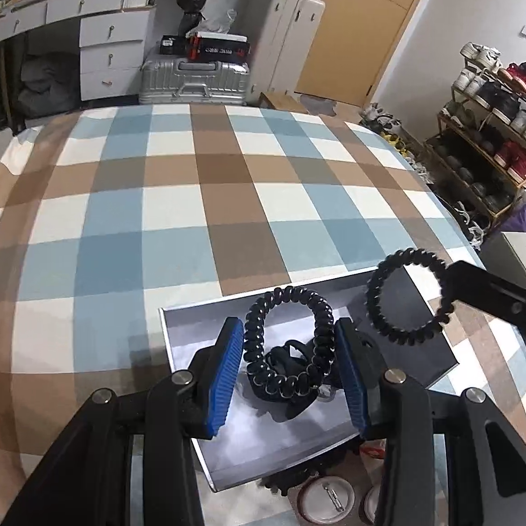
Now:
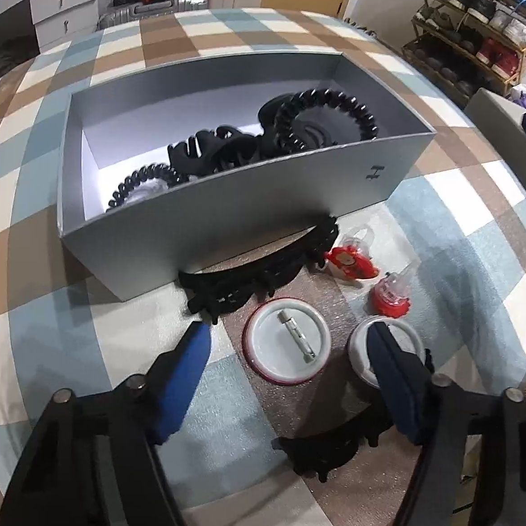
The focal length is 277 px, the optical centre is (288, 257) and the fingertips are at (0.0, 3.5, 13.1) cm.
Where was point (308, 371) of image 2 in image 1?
[338, 518]
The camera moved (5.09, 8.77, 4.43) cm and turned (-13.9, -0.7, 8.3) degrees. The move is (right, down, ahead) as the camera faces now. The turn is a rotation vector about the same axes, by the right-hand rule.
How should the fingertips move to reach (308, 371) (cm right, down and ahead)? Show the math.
Same point in image 1: (338, 518)
Lens distortion: too large to triangulate
Depth: about 12.1 cm
Right of the camera: about 0.9 cm
Down from the camera: about 5.3 cm
From the fingertips = (right, down, depth) - fingertips = (0.9, 5.3, 12.1) - (0.0, 3.5, 13.1) = (0.9, 1.8, -1.0) cm
Between the fingers? maybe
